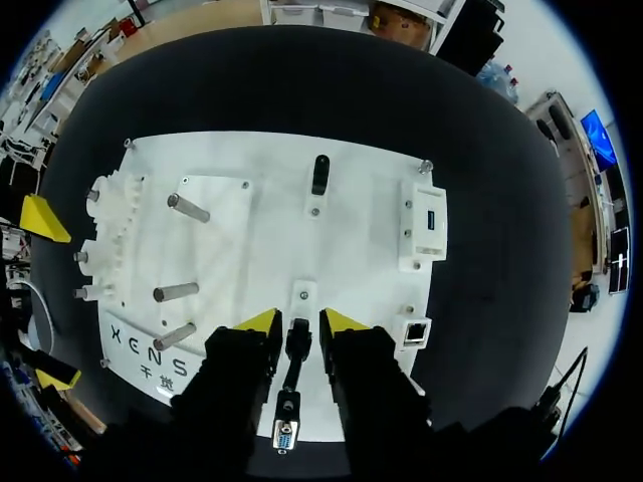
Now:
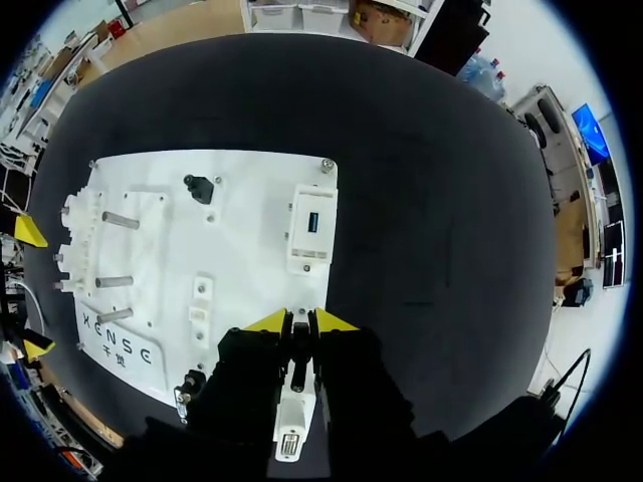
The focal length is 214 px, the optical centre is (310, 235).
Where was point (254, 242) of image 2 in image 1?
[365, 239]
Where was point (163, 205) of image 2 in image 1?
[248, 193]
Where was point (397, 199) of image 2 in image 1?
[471, 202]
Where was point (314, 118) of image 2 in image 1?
[400, 119]
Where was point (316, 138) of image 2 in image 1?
[406, 138]
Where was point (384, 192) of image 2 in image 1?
[462, 195]
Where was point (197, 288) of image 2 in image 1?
[298, 294]
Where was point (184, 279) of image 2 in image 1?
[275, 284]
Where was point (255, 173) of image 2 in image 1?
[358, 166]
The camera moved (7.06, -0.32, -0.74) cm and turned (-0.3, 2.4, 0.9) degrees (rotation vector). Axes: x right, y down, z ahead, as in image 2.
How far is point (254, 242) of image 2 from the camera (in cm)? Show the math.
Same point in image 1: (365, 239)
Lens distortion: small
Corrected for the turn = (365, 239) rotated by (0.3, -2.4, -0.9) degrees = (356, 237)
Shift in x = 356 − 254 = 102 px
Pixels from centre = 356 − 310 = 46 px
Depth = (focal length × move right − pixels from centre × move ahead) ÷ shift = (214 × 7.06 − 46 × (-0.74)) ÷ 102 = (1510.84 − (-34.04)) ÷ 102 = 1544.88 ÷ 102 = 15.1 cm
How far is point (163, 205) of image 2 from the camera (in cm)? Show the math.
Same point in image 1: (248, 193)
Lens distortion: too large to triangulate
Depth by eye ≈ 14.4 cm
